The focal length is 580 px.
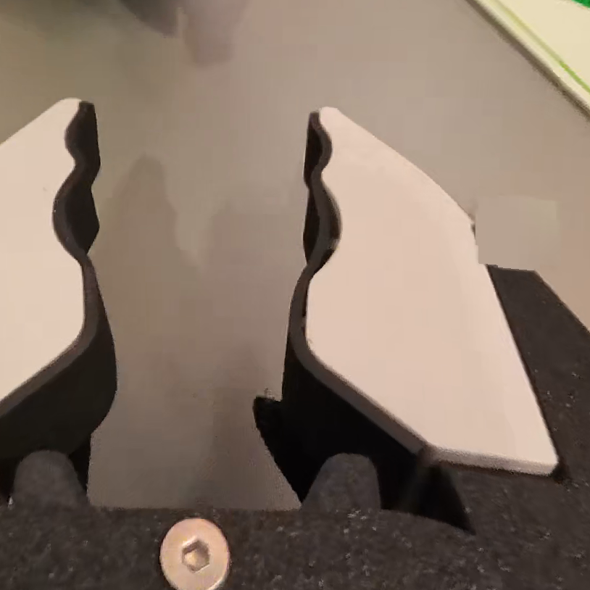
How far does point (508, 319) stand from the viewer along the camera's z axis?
8.4cm

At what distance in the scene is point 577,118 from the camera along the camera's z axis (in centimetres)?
22.8

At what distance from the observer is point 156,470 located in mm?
179

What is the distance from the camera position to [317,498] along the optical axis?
0.213ft

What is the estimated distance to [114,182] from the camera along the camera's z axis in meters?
0.20

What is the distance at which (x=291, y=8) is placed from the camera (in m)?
0.23
